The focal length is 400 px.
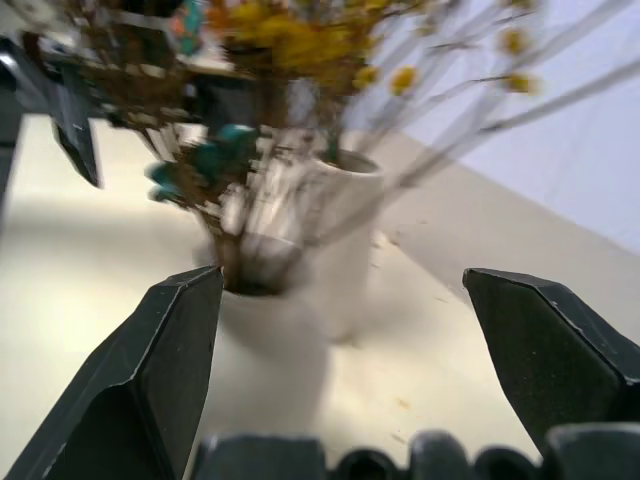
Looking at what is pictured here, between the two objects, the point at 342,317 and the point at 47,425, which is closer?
the point at 47,425

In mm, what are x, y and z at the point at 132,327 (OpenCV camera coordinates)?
(-31, 15, 65)

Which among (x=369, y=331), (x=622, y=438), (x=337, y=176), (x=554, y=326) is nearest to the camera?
(x=622, y=438)

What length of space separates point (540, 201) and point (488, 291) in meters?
0.698

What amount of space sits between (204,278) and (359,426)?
20.8 cm

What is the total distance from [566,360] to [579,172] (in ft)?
2.283

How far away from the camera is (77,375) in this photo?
0.059 m

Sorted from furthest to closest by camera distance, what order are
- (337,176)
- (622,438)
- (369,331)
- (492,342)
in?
1. (369,331)
2. (337,176)
3. (492,342)
4. (622,438)

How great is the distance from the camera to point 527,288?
7.7cm

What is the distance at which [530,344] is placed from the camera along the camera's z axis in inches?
3.01

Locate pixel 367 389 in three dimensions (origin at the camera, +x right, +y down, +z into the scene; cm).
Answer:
(3.7, 10.7, 28.1)

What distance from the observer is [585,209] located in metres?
0.633

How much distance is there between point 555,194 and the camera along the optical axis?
0.669 m

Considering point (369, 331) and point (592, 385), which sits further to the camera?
point (369, 331)

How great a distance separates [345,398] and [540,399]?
0.213 meters

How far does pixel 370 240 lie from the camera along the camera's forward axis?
0.303 metres

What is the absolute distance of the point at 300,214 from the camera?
0.268 meters

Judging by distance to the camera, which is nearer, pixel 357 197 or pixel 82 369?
pixel 82 369

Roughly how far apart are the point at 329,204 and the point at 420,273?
0.217 metres

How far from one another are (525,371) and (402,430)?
0.679 ft

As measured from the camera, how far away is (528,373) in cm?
7.7

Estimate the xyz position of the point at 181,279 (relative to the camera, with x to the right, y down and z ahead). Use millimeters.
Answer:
(-28, 8, 83)

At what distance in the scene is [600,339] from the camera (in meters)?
0.063
